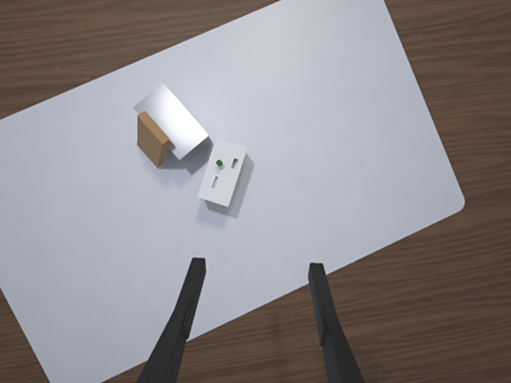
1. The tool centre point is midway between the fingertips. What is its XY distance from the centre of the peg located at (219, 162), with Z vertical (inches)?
Roughly 2.7 inches
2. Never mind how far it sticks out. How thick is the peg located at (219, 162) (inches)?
Roughly 0.3 inches
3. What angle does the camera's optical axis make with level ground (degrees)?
Roughly 86 degrees
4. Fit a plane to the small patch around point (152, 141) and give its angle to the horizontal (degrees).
Roughly 65 degrees
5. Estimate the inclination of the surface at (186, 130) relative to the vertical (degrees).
Roughly 90 degrees
